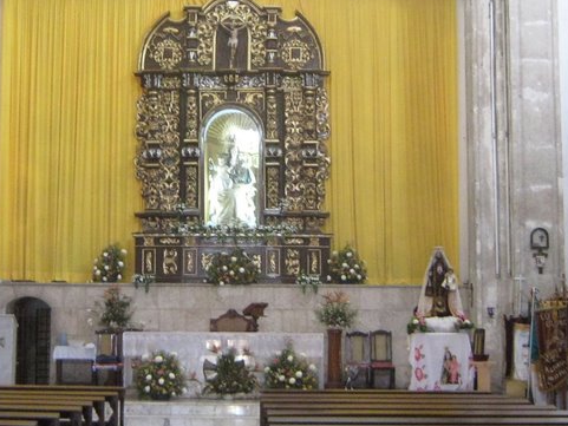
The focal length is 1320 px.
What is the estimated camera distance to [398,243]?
19.3 m

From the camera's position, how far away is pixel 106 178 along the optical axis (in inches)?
759

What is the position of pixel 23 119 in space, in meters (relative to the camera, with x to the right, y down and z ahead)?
(-3.84, -1.37, 19.13)

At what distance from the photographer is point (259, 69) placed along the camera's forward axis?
763 inches

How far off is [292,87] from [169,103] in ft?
6.01

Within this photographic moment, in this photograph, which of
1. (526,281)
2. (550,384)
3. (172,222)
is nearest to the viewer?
(550,384)

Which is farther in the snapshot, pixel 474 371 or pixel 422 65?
pixel 422 65

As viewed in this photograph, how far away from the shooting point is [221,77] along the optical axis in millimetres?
19472

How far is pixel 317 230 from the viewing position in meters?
19.2

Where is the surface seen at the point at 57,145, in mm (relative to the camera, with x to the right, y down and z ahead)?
(-3337, -986, 19206)

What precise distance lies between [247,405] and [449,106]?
6366 mm

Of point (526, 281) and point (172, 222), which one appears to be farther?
point (172, 222)

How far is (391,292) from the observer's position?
18.7 meters

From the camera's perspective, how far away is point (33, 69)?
1924 centimetres

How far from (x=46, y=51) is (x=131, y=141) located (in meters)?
1.84

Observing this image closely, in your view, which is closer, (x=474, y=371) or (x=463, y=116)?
(x=474, y=371)

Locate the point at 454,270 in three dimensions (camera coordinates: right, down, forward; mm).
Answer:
(2240, 757, 17669)

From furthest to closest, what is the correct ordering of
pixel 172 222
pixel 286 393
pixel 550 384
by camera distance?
pixel 172 222
pixel 550 384
pixel 286 393

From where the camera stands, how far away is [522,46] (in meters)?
16.5

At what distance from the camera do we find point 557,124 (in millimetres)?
16452

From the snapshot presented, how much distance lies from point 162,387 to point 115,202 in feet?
13.9

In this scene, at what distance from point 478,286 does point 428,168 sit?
9.11 ft

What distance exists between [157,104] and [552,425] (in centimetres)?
1221
